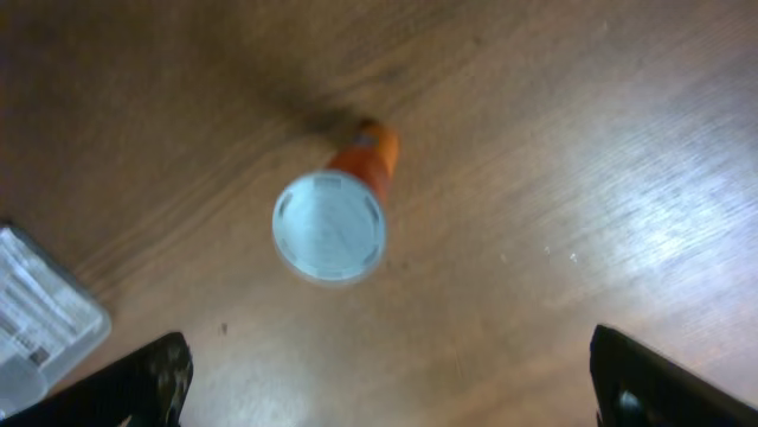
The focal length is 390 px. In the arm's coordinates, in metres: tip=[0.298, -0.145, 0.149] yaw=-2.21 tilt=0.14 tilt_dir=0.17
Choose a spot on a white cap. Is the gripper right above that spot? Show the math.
White cap: at (329, 224)
Where the gripper would land: (401, 185)
Error right in the image ~ -0.016 m
Error up in the image ~ 0.024 m, ignoring height (the point only appears below the landing spot because of the viewpoint)
Image right, in the arm's axes = (cos(yaw), sin(yaw)) = (cos(-2.21), sin(-2.21)) = (-0.597, -0.803)
Image up, in the arm's axes = (-sin(yaw), cos(yaw)) = (0.803, -0.597)
Move = error right * image right + error up * image up = -0.016 * (-0.597, -0.803) + 0.024 * (0.803, -0.597) = (0.029, -0.001) m
Goal = tip + move = (0.298, -0.145) + (0.029, -0.001) = (0.327, -0.146) m
Distance to move = sqrt(0.029**2 + (-0.001)**2) = 0.029 m
Lined up (within 0.02 m)? 0.029 >= 0.02, so no
